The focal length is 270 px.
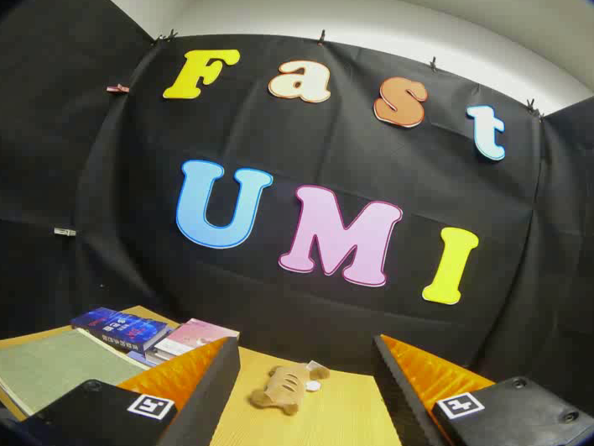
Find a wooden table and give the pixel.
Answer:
(321, 435)

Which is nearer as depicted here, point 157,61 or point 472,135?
point 472,135

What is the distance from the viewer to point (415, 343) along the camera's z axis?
85.3cm

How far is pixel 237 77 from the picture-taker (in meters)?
0.961

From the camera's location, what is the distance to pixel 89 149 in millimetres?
934

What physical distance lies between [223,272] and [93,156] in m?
0.855

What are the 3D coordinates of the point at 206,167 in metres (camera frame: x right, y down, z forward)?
(-0.328, -0.230, 0.946)

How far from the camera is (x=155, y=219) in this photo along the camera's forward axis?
0.967 metres

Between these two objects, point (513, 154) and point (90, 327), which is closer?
point (90, 327)

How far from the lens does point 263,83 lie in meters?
0.950

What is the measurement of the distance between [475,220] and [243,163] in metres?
0.876

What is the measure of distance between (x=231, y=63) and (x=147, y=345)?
3.958ft

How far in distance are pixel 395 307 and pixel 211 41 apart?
1.524 meters

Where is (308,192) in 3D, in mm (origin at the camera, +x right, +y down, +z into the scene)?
(37, -115, 909)

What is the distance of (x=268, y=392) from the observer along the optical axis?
20.10 inches

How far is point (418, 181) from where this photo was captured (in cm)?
88.9

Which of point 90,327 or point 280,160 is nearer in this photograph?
point 90,327

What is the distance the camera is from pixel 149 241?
3.161 feet
